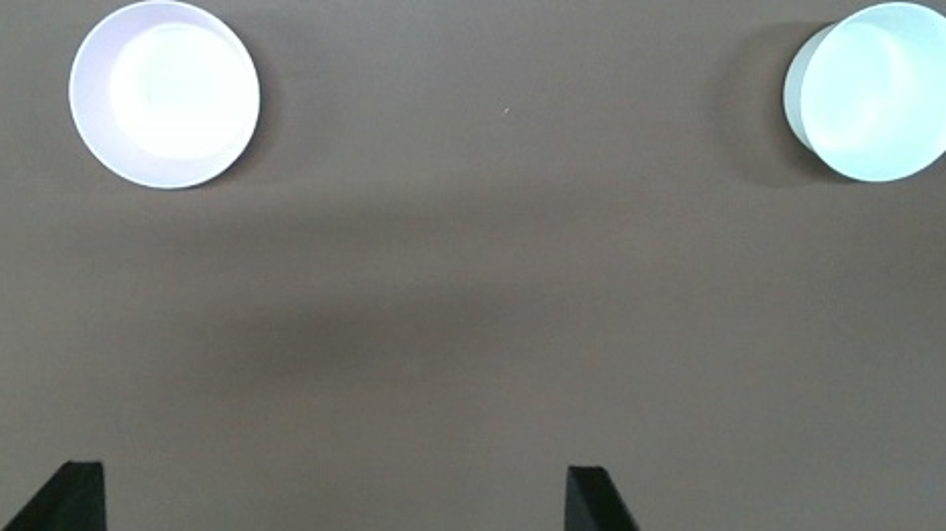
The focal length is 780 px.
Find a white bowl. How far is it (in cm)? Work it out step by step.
Pixel: (166, 95)
Opposite edges: (96, 26), (231, 161)
Size in the image = √((231 - 96)² + (161 - 26)²) = 191 px
Real size ≈ 12.2 cm
Distance = focal length · real size / size in the image = 780 · 12.2 / 191 = 49.8 cm
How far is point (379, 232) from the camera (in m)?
0.56
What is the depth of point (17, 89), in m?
0.53
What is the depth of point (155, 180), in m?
0.52
